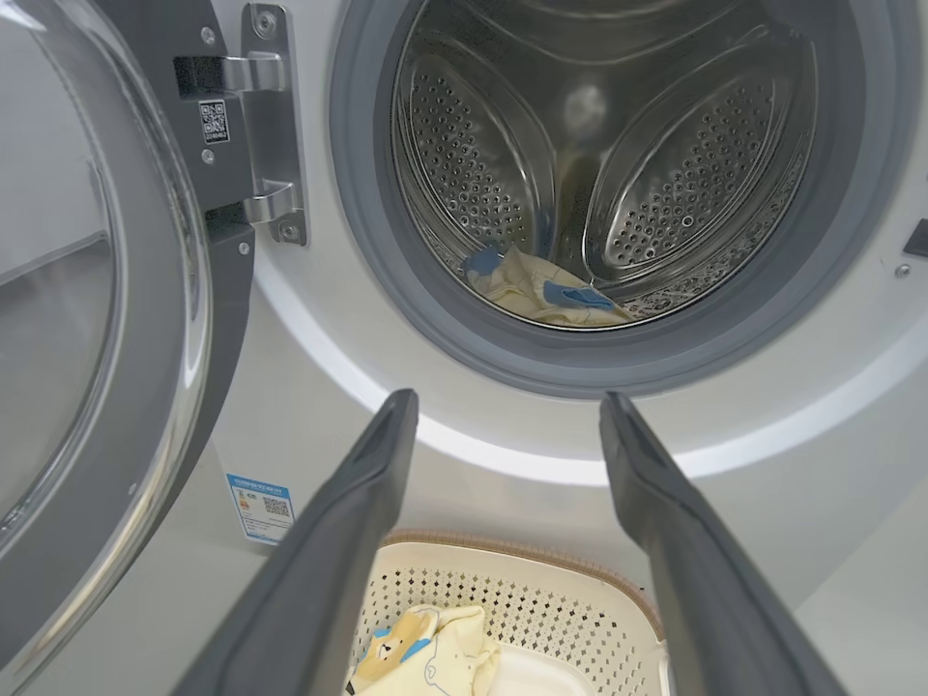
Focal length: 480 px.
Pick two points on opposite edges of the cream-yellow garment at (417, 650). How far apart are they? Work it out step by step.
Physical size ≈ 12.6 cm
Edge pixels: (367, 650), (499, 650)
Size in the image = 499 − 367 = 132 px
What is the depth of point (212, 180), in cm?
23.1
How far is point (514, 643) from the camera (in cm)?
48.7
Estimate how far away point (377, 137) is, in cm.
28.4
